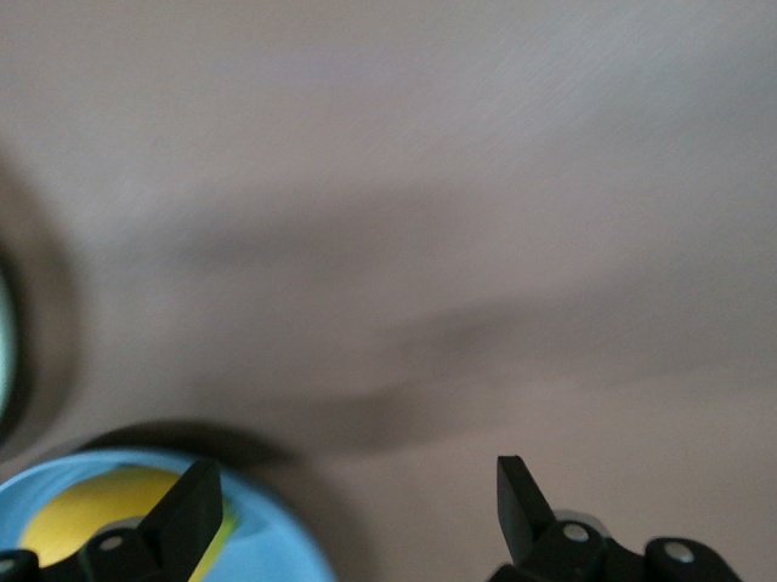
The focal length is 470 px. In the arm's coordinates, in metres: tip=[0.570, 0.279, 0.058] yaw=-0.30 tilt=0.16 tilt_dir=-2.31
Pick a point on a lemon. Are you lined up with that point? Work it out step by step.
Lemon: pixel (85, 520)
Where the gripper would land: (378, 377)
Error right in the image ≈ -0.126 m
Error up in the image ≈ -0.049 m
Image right, in the arm's axes = (cos(yaw), sin(yaw)) = (cos(-0.30), sin(-0.30)) = (0.955, -0.296)
Image up, in the arm's axes = (-sin(yaw), cos(yaw)) = (0.296, 0.955)
Move = error right × image right + error up × image up = -0.126 × (0.955, -0.296) + (-0.049) × (0.296, 0.955) = (-0.135, -0.009) m
Goal = tip + move = (0.570, 0.279) + (-0.135, -0.009) = (0.435, 0.270) m
Distance to move = √((-0.135)² + (-0.009)²) = 0.135 m
Lined up (within 0.02 m)? 0.135 ≥ 0.02, so no
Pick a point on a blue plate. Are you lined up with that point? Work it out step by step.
Blue plate: pixel (262, 546)
Where the gripper would land: (378, 377)
Error right in the image ≈ -0.062 m
Error up in the image ≈ -0.096 m
Image right, in the arm's axes = (cos(yaw), sin(yaw)) = (cos(-0.30), sin(-0.30)) = (0.955, -0.296)
Image up, in the arm's axes = (-sin(yaw), cos(yaw)) = (0.296, 0.955)
Move = error right × image right + error up × image up = -0.062 × (0.955, -0.296) + (-0.096) × (0.296, 0.955) = (-0.088, -0.073) m
Goal = tip + move = (0.570, 0.279) + (-0.088, -0.073) = (0.482, 0.206) m
Distance to move = √((-0.088)² + (-0.073)²) = 0.114 m
Lined up (within 0.02 m)? 0.114 ≥ 0.02, so no
